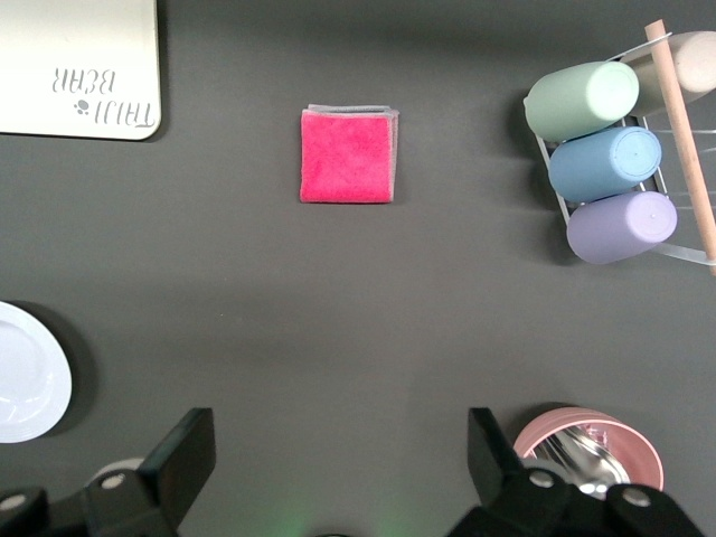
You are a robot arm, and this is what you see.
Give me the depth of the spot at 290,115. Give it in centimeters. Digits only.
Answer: 55.6
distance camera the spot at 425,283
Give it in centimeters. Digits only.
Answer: 59.7
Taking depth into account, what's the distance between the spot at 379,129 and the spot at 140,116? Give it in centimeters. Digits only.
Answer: 31.2
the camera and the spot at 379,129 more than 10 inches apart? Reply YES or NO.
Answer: YES
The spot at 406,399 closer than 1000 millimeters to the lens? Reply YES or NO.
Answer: YES
